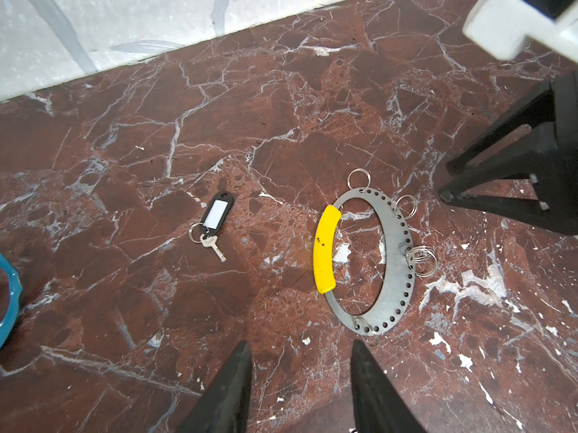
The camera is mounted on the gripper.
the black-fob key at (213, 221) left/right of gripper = left
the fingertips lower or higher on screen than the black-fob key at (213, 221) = lower
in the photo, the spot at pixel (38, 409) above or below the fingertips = below
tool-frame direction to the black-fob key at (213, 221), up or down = down
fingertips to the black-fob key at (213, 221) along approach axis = 15.3 cm
